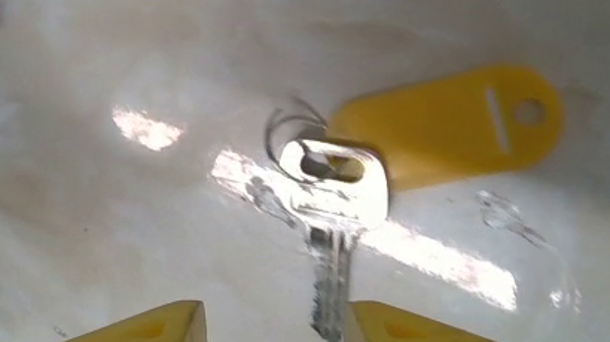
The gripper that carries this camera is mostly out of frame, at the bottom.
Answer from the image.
**Question:** How deep is the yellow tag at (488, 119) relative to the fingertips, in the gripper's pointing direction?
**Answer:** 1.4 inches

**Question:** How far across, left or right, is the yellow tag at (488, 119) from the jaws?
**Answer:** right: 1.7 inches

**Question:** How far sideways must you move the gripper to be aligned with the key at (339, 189)?
**Answer:** right: 0.6 inches

**Question:** Project the fingertip-to-key at (339, 189) vector onto the approach axis: how long is it?
**Answer:** 1.7 inches

**Question:** Determine the vertical component, in the gripper camera image, of the yellow tag at (488, 119)'s offset from the gripper's pointing line.
**Answer:** up: 0.7 inches

